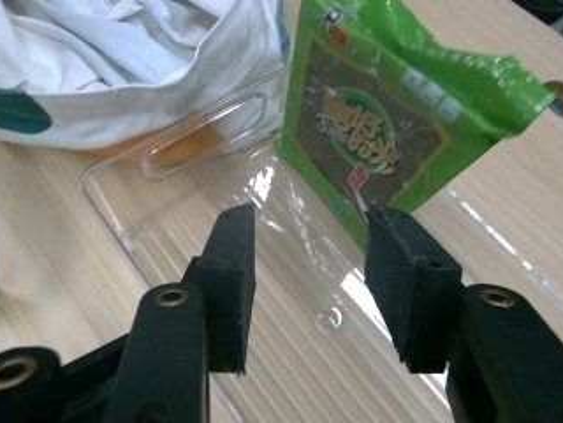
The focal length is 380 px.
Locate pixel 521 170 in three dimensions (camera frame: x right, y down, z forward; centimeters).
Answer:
(20.2, -3.5, 32.1)

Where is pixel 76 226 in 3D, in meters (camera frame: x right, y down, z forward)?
(-0.137, 0.010, 0.253)

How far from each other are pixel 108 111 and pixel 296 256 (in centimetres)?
14.6

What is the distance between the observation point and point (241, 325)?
7.5 centimetres

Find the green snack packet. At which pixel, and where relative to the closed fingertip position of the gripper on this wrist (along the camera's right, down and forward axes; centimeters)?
(386, 120), offset (4.3, -5.1, 7.4)

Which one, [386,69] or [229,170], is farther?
[229,170]

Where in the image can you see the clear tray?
(171,233)

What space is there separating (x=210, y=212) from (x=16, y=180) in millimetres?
135

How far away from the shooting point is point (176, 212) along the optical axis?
26.6 cm

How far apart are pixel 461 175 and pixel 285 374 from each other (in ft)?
0.685

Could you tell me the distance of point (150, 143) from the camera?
0.241 m

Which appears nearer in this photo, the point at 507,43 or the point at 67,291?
the point at 67,291

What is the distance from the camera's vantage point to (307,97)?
226 millimetres

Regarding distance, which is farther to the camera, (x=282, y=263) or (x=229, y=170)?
(x=229, y=170)

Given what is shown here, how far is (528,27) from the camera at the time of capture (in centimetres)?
40.9

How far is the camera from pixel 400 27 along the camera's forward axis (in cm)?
15.9

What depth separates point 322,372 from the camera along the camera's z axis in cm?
23.3

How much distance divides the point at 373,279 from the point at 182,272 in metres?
0.176

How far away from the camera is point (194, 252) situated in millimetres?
255
